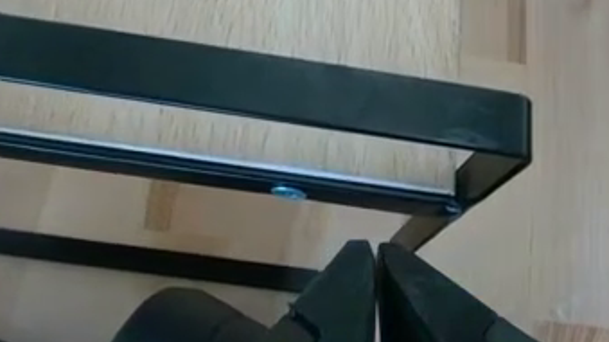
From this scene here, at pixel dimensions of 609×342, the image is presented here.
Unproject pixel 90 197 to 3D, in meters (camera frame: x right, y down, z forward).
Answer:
(-0.092, 0.011, 0.255)

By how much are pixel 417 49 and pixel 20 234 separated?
0.20 meters

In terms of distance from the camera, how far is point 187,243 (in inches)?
9.90

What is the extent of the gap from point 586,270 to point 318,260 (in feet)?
0.40

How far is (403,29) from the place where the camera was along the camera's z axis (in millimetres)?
290

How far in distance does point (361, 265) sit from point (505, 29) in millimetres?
240

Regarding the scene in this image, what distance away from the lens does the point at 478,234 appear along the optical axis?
262 millimetres

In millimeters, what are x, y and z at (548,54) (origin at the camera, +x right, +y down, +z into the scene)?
(125, -59, 293)

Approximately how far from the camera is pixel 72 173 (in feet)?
0.84

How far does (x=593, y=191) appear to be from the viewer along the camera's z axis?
27.2 cm

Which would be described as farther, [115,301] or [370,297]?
[115,301]

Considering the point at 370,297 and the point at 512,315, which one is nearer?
the point at 370,297

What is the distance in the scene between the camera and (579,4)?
303mm

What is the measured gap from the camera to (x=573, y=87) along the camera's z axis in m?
0.29

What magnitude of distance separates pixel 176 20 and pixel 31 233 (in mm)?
117

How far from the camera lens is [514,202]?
0.27m

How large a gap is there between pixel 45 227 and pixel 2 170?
3.3cm

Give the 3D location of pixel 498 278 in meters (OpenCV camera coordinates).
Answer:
(0.087, 0.048, 0.257)

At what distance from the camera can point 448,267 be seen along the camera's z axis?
25.6 centimetres

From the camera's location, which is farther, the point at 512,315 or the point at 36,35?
the point at 512,315

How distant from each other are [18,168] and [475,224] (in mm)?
204
